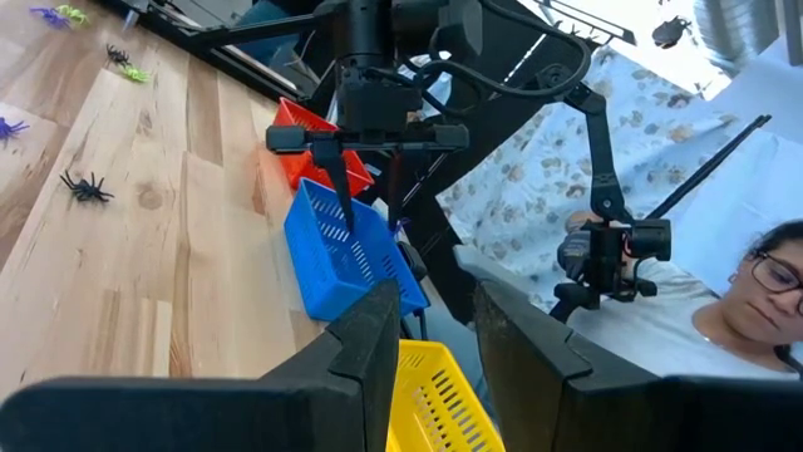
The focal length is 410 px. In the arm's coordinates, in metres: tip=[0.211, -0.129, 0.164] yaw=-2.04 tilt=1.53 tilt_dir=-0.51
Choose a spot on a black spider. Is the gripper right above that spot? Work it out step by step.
Black spider: pixel (87, 188)
Where the gripper would land: below the picture
Offset right in the picture ~ -0.178 m
Offset up in the picture ~ 0.196 m
Picture right, in the arm's axes = (cos(yaw), sin(yaw)) = (cos(-2.04), sin(-2.04)) = (-0.452, -0.892)
Picture up, in the arm's axes = (-sin(yaw), cos(yaw)) = (0.892, -0.452)
Move = offset right * picture right + offset up * picture up = -0.178 * (-0.452, -0.892) + 0.196 * (0.892, -0.452) = (0.255, 0.070) m
Target = tip + move = (0.211, -0.129) + (0.255, 0.070) = (0.466, -0.059) m
Length of the move = sqrt(0.255**2 + 0.070**2) = 0.264 m
Lined up (within 0.02 m)? 0.264 >= 0.02, so no
